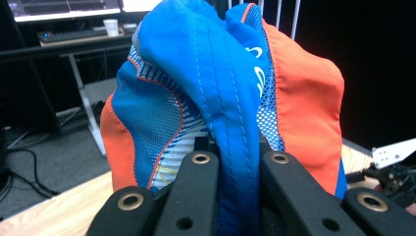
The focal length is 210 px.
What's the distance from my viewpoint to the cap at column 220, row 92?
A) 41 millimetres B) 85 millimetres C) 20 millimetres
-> B
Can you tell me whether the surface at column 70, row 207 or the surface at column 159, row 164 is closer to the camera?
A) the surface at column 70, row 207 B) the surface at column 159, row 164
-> B
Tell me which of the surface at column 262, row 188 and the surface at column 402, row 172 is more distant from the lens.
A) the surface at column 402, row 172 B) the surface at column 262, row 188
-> A
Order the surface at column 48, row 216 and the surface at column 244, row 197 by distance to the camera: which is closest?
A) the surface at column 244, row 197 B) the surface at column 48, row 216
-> A
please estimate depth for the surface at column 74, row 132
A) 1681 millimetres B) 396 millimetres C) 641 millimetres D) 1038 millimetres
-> A
